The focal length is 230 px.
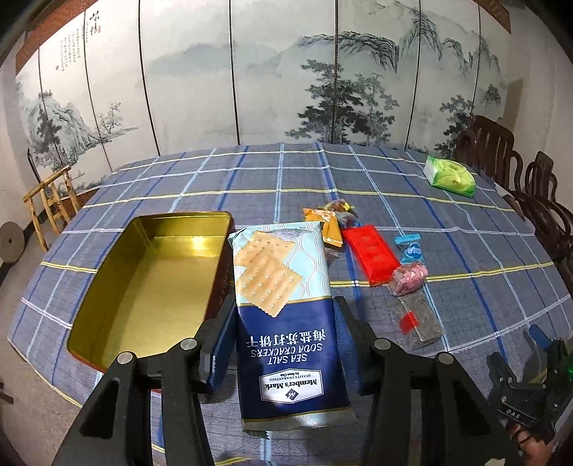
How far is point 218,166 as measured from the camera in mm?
537

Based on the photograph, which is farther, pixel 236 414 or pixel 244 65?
pixel 244 65

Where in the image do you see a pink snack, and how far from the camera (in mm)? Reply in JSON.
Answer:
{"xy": [408, 279], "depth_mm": 231}

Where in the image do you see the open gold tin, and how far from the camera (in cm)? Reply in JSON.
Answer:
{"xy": [149, 284], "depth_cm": 26.3}

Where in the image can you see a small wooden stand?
(50,200)

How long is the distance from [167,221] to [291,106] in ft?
3.083

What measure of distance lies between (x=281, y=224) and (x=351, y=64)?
3.702ft

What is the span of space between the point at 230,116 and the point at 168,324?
3.550 feet

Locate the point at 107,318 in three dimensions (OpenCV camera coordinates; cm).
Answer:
(-23.9, 11.0, 21.2)

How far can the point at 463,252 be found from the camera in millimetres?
301

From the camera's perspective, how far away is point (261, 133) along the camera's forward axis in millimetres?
1094

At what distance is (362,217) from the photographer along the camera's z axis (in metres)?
0.368

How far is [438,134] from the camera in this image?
1.095 metres

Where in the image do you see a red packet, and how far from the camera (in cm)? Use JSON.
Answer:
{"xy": [372, 253], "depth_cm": 28.8}

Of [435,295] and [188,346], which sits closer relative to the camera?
[188,346]

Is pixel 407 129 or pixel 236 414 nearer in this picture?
pixel 236 414

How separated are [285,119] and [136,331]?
1099 millimetres

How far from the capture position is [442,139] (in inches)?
43.75

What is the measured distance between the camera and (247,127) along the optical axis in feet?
3.523

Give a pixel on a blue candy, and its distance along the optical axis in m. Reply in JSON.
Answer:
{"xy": [410, 249], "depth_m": 0.278}

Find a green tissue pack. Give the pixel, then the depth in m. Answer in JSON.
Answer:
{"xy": [450, 176], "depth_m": 0.434}

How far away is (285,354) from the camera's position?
9.3cm

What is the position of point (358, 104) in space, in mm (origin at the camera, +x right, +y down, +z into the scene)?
(366, -666, 983)
